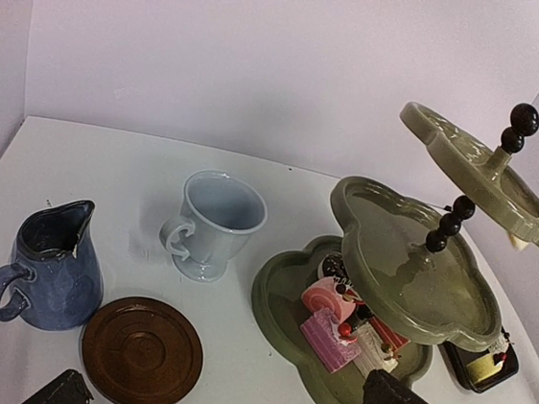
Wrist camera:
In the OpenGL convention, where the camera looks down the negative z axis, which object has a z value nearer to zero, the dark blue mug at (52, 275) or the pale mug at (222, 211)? The dark blue mug.
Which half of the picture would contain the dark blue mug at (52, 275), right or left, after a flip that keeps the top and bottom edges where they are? Right.
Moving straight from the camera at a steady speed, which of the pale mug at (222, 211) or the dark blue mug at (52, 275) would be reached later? The pale mug.
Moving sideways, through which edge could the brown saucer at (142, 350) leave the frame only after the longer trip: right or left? Right.
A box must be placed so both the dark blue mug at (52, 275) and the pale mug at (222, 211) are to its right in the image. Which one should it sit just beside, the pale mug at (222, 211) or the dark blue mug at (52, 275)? The dark blue mug.
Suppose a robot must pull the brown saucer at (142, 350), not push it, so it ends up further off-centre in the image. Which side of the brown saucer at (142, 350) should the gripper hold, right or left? Left.
